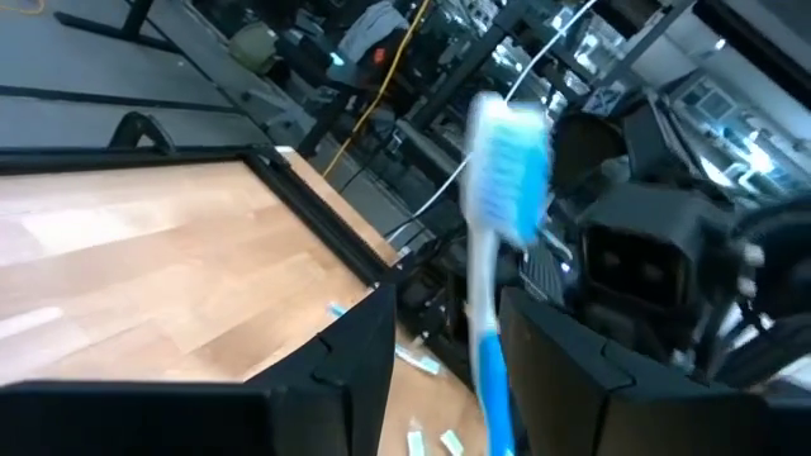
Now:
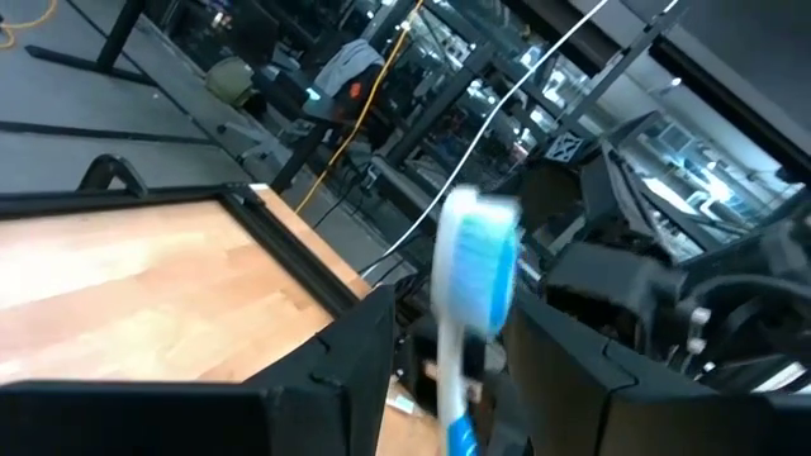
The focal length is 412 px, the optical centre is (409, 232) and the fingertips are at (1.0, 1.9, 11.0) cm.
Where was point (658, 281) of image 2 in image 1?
[708, 218]
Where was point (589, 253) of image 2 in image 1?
[635, 190]
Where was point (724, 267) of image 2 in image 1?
[787, 209]
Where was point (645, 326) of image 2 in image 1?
[691, 264]
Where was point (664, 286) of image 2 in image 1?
[715, 224]
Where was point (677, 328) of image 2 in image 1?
[726, 266]
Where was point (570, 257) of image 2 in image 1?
[613, 196]
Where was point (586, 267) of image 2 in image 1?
[630, 205]
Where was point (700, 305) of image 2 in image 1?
[754, 244]
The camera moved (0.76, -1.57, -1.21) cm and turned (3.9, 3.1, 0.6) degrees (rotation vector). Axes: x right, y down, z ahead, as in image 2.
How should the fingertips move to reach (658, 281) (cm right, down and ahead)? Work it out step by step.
Match in image 1: (708, 218)
Lens distortion: small
Corrected for the turn = (708, 218) rotated by (-3.9, -3.1, -0.6) degrees = (675, 243)
Shift in y = 243 - 281 = -38 px
Pixels from centre = 243 - 232 = 11 px
Depth = (focal length · move down - pixels from centre · move ahead) / shift = (412 · (-1.57) - 11 · (-1.21)) / (-38) = (-646.84 - (-13.31)) / (-38) = -633.53 / (-38) = 16.7 cm
Right of the camera = (x - centre x) · depth / focal length = (658 - 409) · 16.7 / 412 = 10.1 cm
Down from the camera = (y - centre y) · depth / focal length = (281 - 232) · 16.7 / 412 = 2.0 cm
Offset = (right, down, depth) - fingertips = (10.1, 2.0, 16.7) - (1.0, 1.9, 11.0) = (9.1, 0.1, 5.7) cm
Between the fingers? no
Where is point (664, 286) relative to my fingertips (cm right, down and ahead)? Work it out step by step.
Match in image 1: (715, 224)
Lens distortion: small
Corrected for the turn = (715, 224) rotated by (-3.9, -3.1, -0.6) degrees = (682, 249)
Shift in y = 249 - 286 = -37 px
Pixels from centre = 249 - 232 = 17 px
Depth = (focal length · move down - pixels from centre · move ahead) / shift = (412 · (-1.57) - 17 · (-1.21)) / (-37) = (-646.84 - (-20.57)) / (-37) = -626.27 / (-37) = 16.9 cm
Right of the camera ≈ 10.6 cm
Down from the camera ≈ 2.3 cm
Offset = (right, down, depth) - fingertips = (10.6, 2.3, 16.9) - (1.0, 1.9, 11.0) = (9.6, 0.4, 5.9) cm
Between the fingers? no
